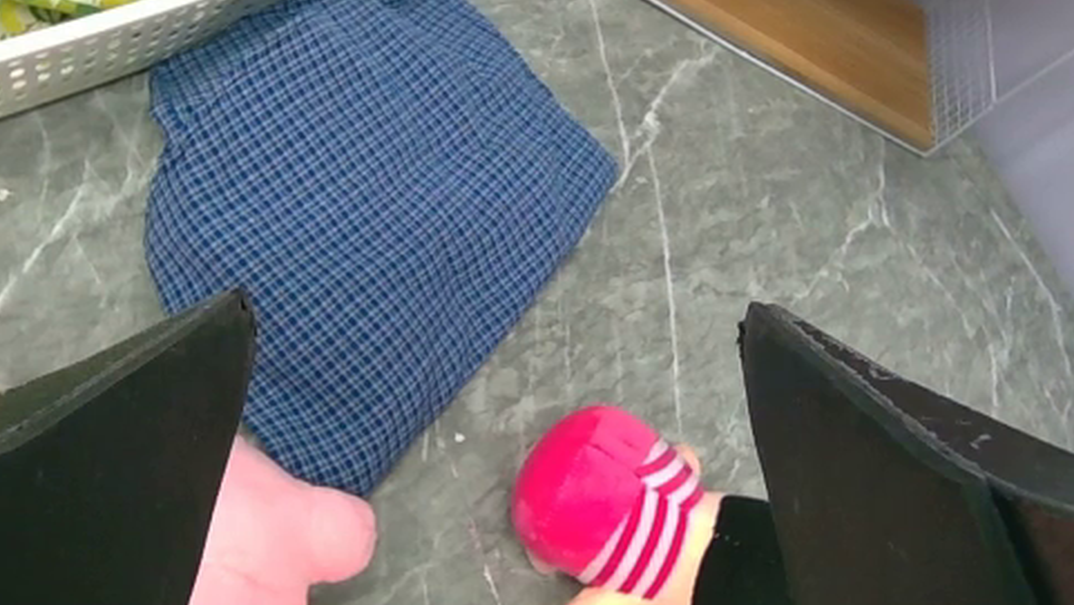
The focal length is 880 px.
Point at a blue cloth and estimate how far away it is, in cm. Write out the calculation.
Pixel: (371, 170)
Opposite edges: (206, 45), (486, 357)
Size in pixels = sqrt((486 - 206)^2 + (357 - 45)^2) = 419 px
Real size ≈ 22.7 cm
Depth = focal length * real size / size in pixels = 880 * 22.7 / 419 = 47.7 cm
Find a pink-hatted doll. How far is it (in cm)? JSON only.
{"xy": [675, 561], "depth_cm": 40.4}
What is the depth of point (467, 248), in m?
0.48
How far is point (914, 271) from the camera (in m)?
0.68
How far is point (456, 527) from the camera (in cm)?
43.6
